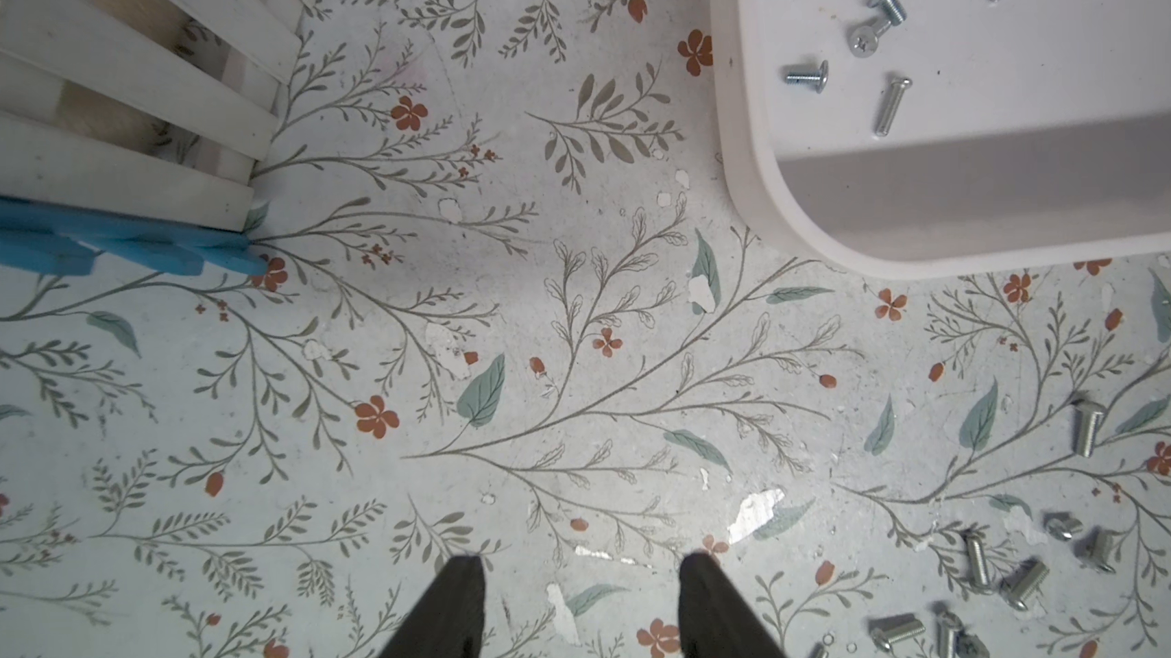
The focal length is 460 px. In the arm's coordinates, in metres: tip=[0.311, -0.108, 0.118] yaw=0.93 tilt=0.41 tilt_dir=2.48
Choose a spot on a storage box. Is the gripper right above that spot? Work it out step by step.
Storage box: at (766, 195)
Spot straight below the gripper: (592, 422)
Error right in the picture ≈ 0.054 m
Error up in the picture ≈ 0.083 m
Picture right, in the arm's axes = (cos(yaw), sin(yaw)) = (cos(0.93), sin(0.93)) = (0.598, 0.802)
Picture up, in the arm's axes = (-sin(yaw), cos(yaw)) = (-0.802, 0.598)
Move = error right × picture right + error up × picture up = 0.054 × (0.598, 0.802) + 0.083 × (-0.802, 0.598) = (-0.034, 0.093) m
Target = tip + move = (0.311, -0.108) + (-0.034, 0.093) = (0.277, -0.015) m
Distance to move = √((-0.034)² + 0.093²) = 0.099 m
Lined up (within 0.02 m)? 0.099 ≥ 0.02, so no
